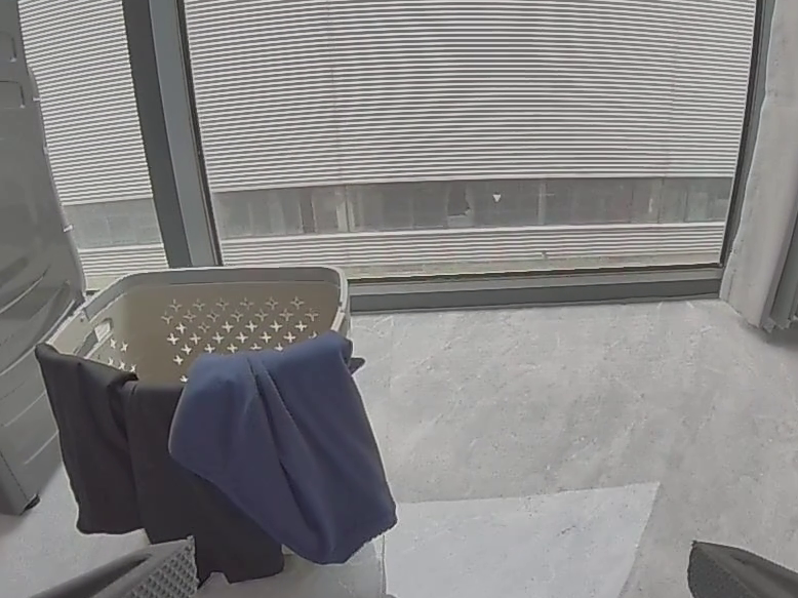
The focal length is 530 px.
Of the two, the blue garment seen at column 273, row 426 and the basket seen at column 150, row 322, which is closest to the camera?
the blue garment
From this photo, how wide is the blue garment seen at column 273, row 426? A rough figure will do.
20cm
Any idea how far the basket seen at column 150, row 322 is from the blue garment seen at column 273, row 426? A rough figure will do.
39cm
